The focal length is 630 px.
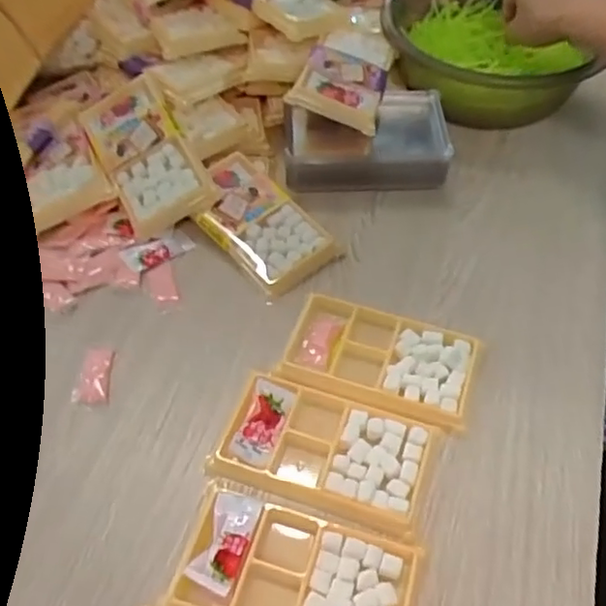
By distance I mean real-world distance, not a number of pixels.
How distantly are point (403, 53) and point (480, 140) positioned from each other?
0.367 ft

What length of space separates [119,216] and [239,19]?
215 millimetres

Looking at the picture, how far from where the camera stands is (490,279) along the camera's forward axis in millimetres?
507

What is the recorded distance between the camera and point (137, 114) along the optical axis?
53.8 cm

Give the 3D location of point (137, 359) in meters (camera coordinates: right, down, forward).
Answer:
(-0.122, 0.042, 0.463)

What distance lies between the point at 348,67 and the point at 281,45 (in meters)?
0.077

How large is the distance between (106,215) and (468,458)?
1.138ft

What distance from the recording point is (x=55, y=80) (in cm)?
66.5

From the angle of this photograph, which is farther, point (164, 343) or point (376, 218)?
point (376, 218)

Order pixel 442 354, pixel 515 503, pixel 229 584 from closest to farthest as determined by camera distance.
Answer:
1. pixel 229 584
2. pixel 515 503
3. pixel 442 354

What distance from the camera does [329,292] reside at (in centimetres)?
49.3

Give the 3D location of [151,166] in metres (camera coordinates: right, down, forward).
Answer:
(-0.127, -0.115, 0.529)

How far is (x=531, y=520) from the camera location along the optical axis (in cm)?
38.0

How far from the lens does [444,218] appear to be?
550 mm

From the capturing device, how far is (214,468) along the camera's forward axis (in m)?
0.398

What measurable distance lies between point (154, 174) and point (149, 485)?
10.06 inches

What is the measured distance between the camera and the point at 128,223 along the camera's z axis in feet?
1.727

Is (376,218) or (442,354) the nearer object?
(442,354)

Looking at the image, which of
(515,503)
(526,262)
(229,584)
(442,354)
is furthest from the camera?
(526,262)

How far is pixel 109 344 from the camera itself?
0.468 meters

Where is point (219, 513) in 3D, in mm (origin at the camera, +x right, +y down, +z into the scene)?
(-50, 127, 379)

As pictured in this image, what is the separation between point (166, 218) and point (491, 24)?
0.424 metres

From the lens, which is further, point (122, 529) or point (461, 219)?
point (461, 219)
